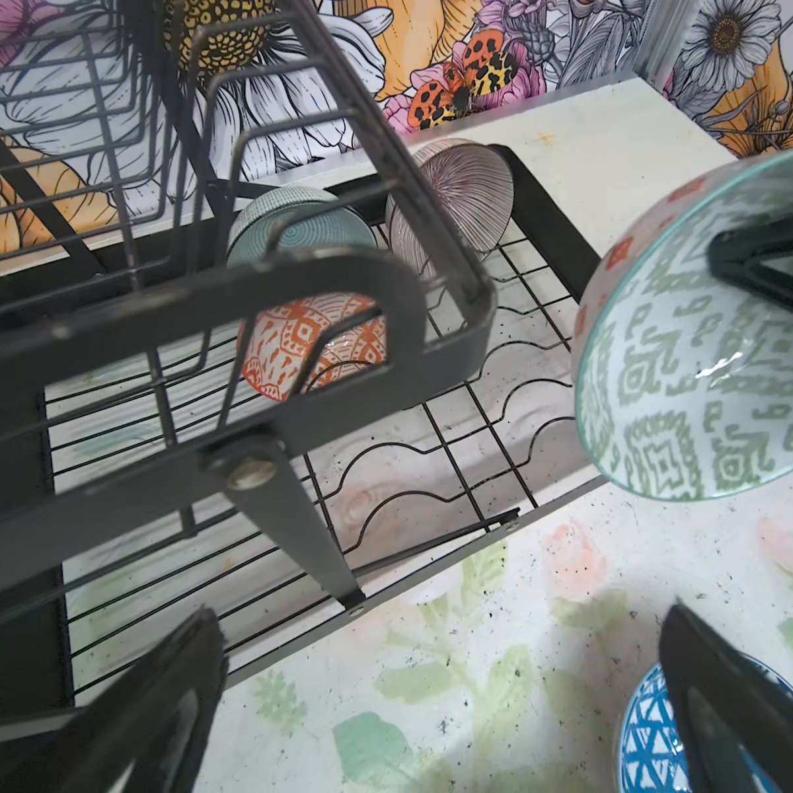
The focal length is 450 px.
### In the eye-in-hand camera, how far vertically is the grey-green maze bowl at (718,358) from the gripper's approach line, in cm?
up: 1.2

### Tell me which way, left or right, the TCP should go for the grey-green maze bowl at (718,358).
right

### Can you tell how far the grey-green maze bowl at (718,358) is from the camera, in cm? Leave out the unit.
18.6

